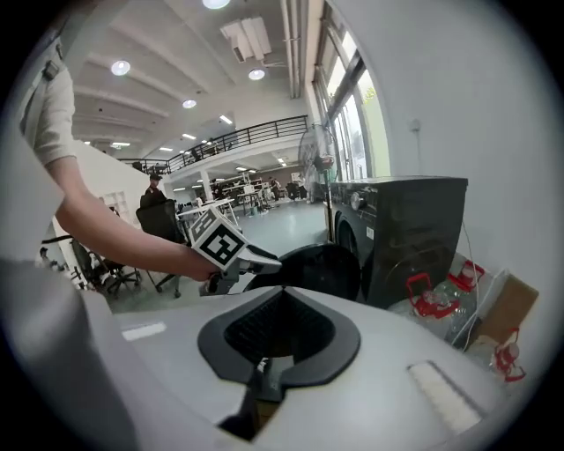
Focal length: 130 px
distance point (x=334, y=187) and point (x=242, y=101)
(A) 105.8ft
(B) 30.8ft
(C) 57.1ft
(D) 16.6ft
(D)
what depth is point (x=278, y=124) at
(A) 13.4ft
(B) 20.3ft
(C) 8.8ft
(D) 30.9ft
(A)
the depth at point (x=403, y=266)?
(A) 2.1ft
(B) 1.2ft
(B)
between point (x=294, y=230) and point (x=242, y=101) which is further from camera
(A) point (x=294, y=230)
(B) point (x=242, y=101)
(B)
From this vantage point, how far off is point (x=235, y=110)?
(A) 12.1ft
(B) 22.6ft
(A)
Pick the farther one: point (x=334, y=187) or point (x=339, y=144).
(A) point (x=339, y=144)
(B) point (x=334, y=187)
(A)
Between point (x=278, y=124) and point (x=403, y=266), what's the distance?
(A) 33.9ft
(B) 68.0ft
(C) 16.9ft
(C)
